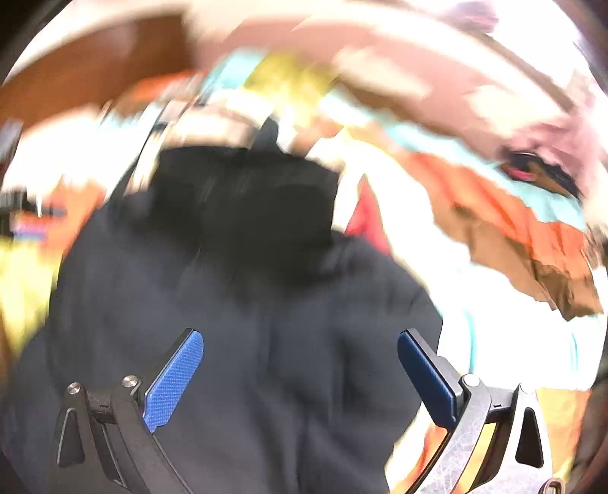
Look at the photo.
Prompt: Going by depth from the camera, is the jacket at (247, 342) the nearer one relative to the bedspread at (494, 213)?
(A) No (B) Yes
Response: B

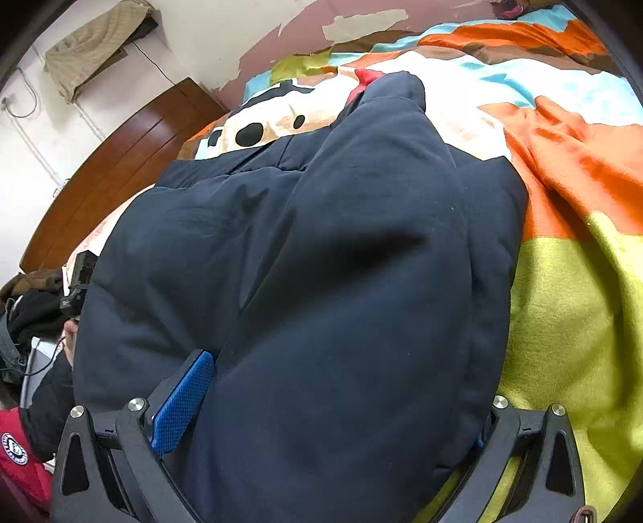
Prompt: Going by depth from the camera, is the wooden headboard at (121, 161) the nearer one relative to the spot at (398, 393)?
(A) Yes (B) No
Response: B

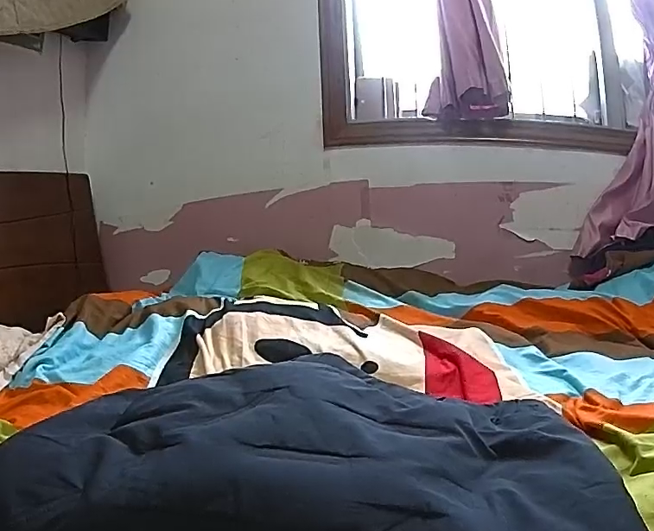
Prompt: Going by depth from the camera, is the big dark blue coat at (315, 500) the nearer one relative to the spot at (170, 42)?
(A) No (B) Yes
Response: B

